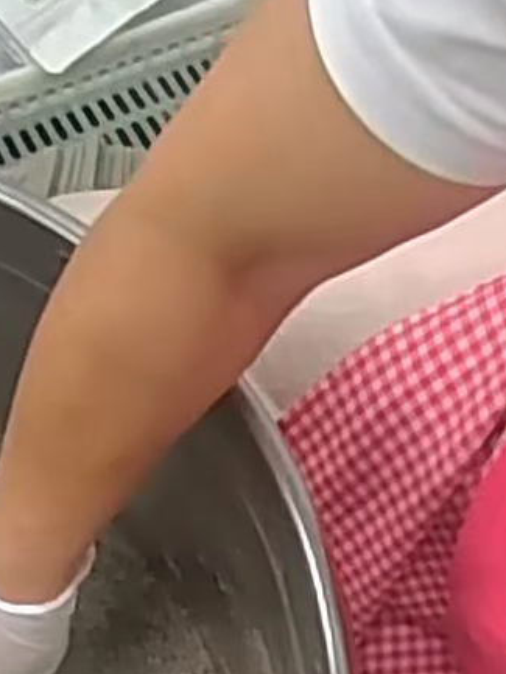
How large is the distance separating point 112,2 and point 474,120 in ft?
1.382

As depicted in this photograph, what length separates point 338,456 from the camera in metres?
0.556

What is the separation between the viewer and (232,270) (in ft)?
1.193

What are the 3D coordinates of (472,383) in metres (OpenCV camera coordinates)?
(0.096, 0.021, 0.511)

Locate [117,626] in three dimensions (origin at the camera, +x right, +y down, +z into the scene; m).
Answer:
(-0.085, 0.182, 0.712)

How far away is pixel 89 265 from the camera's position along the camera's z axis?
1.241ft

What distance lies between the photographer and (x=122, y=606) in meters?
0.716

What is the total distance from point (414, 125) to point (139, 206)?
10.7 cm

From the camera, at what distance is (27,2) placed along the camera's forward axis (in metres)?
0.636

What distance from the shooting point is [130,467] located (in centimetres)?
42.4

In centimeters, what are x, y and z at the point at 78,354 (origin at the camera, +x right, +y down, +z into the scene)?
(-5.9, 0.6, 38.8)

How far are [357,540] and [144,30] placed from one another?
0.307 metres

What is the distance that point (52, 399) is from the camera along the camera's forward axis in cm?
39.7

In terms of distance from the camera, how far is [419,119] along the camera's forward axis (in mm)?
280

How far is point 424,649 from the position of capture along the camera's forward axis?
0.612m
